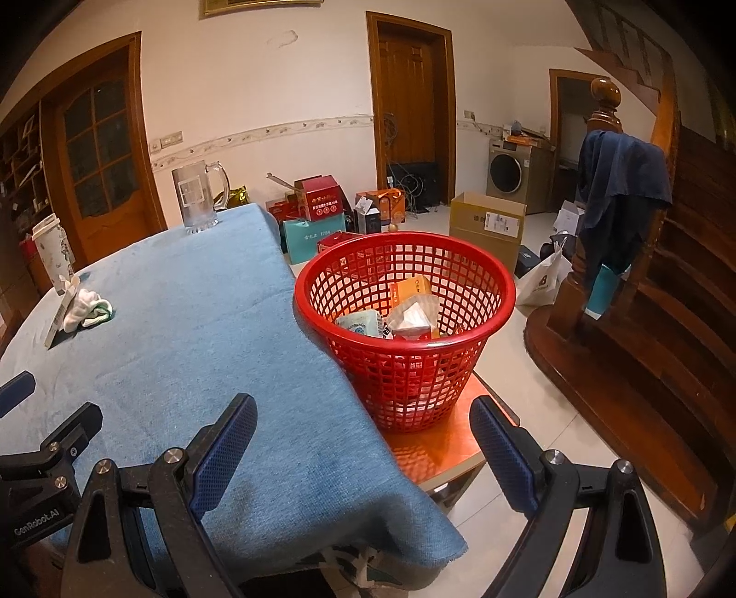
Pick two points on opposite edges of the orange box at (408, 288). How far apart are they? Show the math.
Physical size ≈ 5.2 cm
Edge pixels: (389, 296), (429, 281)
Size in pixels = sqrt((429 - 389)^2 + (296 - 281)^2) = 43 px
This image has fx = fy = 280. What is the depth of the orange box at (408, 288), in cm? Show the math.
Distance from the camera = focal length * physical size / size in pixels = 280 * 5.2 / 43 = 33.9 cm
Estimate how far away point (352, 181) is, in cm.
229.3
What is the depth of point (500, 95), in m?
2.315
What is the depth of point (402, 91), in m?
2.095
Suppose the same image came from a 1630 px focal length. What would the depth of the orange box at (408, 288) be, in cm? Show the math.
Distance from the camera = focal length * physical size / size in pixels = 1630 * 5.2 / 43 = 197.1 cm
